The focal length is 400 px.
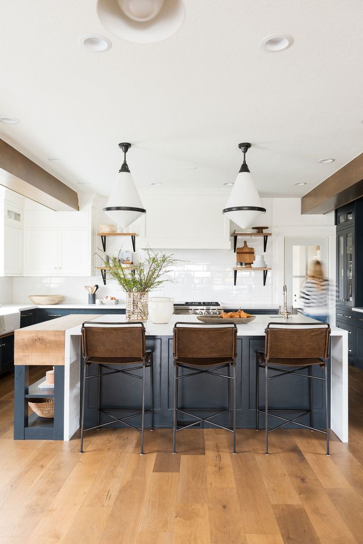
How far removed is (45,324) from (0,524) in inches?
71.1

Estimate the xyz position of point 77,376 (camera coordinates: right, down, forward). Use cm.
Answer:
(-91, 91, 354)

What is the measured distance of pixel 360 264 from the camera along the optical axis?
5930 millimetres

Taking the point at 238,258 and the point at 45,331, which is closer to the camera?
the point at 45,331

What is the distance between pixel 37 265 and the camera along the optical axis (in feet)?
21.0

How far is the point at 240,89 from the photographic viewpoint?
283 centimetres

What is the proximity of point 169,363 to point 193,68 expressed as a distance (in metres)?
2.28

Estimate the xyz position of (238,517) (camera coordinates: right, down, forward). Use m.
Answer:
(0.31, 1.35, 2.21)

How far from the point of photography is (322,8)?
1.99 m

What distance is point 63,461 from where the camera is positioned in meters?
2.92

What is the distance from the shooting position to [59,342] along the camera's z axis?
3.31 metres

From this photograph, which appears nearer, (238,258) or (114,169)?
(114,169)

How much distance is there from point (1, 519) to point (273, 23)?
119 inches

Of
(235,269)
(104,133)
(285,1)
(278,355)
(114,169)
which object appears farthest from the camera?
(235,269)

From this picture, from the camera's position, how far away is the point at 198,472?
2.74 metres

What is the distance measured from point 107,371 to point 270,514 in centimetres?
179

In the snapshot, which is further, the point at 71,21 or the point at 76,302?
the point at 76,302

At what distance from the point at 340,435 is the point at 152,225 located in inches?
152

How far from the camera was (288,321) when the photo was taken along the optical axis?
368 centimetres

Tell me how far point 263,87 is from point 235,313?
193cm

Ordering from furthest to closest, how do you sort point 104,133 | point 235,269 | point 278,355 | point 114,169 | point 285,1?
point 235,269
point 114,169
point 104,133
point 278,355
point 285,1

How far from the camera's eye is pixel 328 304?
264 inches

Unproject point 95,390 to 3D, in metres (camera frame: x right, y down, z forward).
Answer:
(-0.74, 1.03, 3.51)
